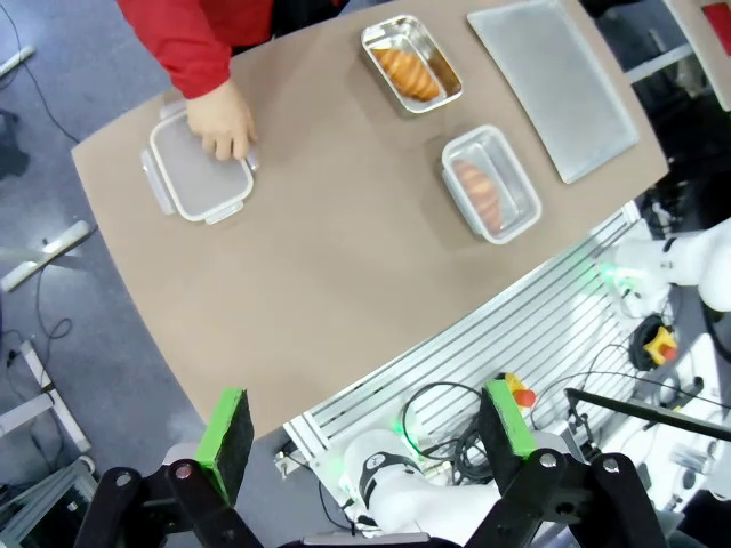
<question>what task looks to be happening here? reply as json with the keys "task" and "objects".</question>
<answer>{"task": "probably packing croissants into a container and putting a lid on, with a person's hand at the lid", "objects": ["croissants", "metal tin", "clear container", "lid"]}</answer>
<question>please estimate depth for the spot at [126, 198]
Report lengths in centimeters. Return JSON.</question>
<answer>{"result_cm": 59.7}</answer>
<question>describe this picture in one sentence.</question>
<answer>a person in a red sleeve has a hand on a clear lid lying on a brown tabletop, with croissants in a metal tin and a clear container, a flat pale tray nearby, and robot arms and a gripper with green-edged fingers along the lower side.</answer>
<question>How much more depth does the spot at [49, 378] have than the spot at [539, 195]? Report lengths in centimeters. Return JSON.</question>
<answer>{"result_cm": 49.3}</answer>
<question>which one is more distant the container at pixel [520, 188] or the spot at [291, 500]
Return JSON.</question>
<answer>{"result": "spot at [291, 500]"}</answer>
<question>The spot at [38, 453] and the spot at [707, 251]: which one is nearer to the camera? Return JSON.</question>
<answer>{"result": "spot at [707, 251]"}</answer>
